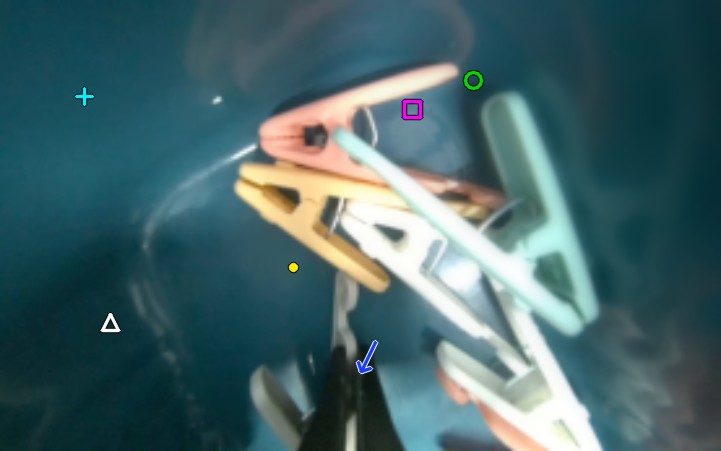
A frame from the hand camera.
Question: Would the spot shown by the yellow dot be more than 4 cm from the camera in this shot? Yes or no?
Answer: yes

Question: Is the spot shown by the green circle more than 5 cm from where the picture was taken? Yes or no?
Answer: yes

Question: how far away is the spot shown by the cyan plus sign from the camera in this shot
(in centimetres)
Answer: 5.4

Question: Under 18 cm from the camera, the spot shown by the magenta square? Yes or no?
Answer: yes

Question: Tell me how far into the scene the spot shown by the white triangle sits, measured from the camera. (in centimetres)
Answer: 8.7

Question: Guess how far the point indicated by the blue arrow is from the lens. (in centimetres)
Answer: 7.8

